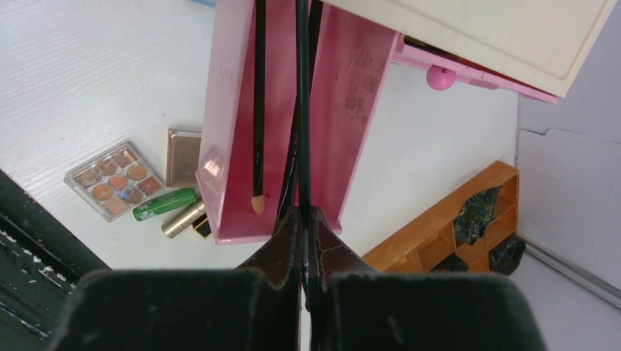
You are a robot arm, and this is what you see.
Q1. Give me the depth of the pan palette at pixel (113, 180).
A1. 33.5 cm

Q2. Please work out how wide the pan palette at pixel (113, 180) is.
A2. 7.2 cm

Q3. I want to know how far the pan palette at pixel (113, 180) is from the pink knob at pixel (441, 76).
A3. 33.0 cm

